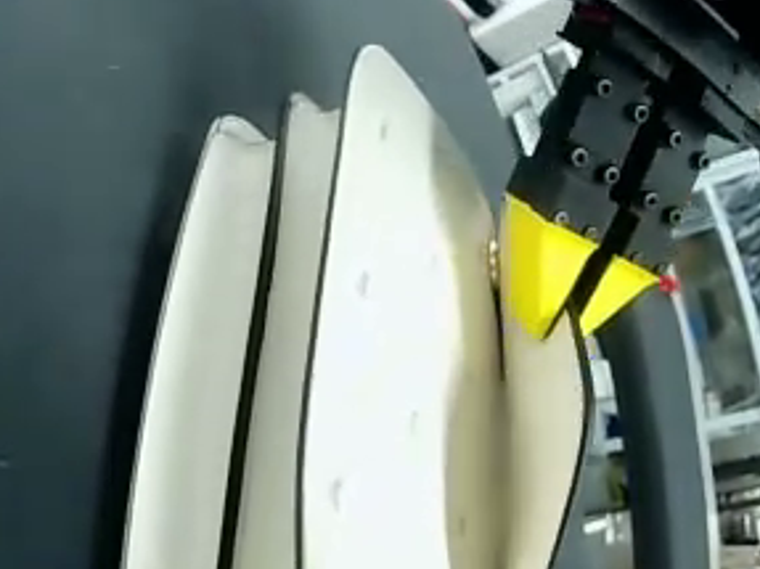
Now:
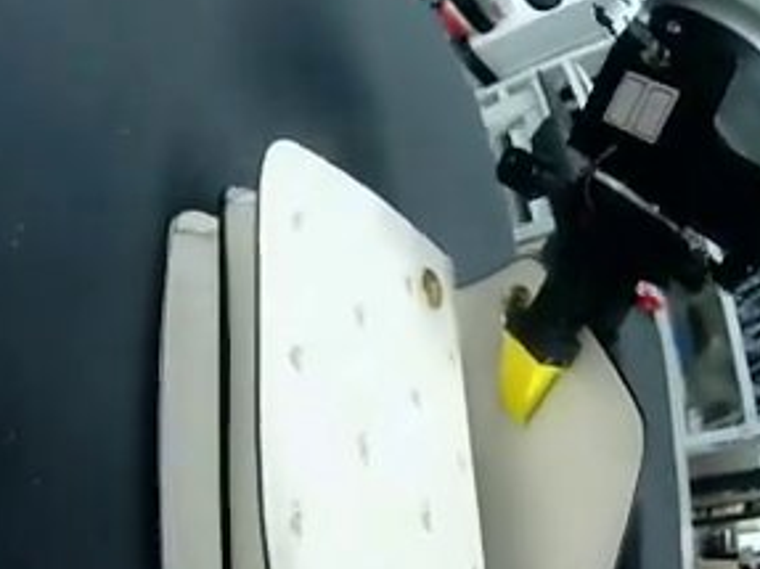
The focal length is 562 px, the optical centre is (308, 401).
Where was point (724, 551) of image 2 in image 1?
[744, 537]
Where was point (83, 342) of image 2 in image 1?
[56, 306]
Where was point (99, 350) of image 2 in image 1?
[75, 315]
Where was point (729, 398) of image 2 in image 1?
[746, 381]
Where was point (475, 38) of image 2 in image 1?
[476, 25]
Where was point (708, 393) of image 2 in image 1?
[725, 376]
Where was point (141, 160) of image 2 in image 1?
[125, 110]
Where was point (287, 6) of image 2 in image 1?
out of view
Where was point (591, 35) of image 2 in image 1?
hidden
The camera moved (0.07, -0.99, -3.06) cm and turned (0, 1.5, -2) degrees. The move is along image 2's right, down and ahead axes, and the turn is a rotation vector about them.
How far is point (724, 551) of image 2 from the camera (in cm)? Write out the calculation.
In image 1: (744, 537)
Lens distortion: too large to triangulate
Estimated depth ≈ 360.7 cm
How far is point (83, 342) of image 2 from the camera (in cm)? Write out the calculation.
In image 1: (56, 306)
Lens distortion: too large to triangulate
Estimated depth ≈ 17.2 cm
